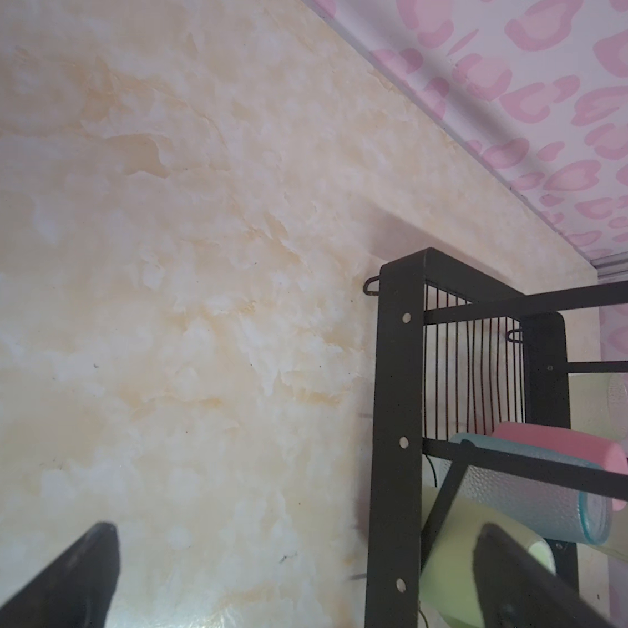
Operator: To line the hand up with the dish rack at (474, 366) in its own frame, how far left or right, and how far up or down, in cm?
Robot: Go 23.2cm right and 15.4cm down.
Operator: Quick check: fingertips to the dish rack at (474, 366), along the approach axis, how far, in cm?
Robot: Something like 33.1cm.
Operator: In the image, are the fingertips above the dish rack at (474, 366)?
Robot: No.
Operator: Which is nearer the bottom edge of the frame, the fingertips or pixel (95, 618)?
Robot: Pixel (95, 618) is closer to the bottom edge than the fingertips.
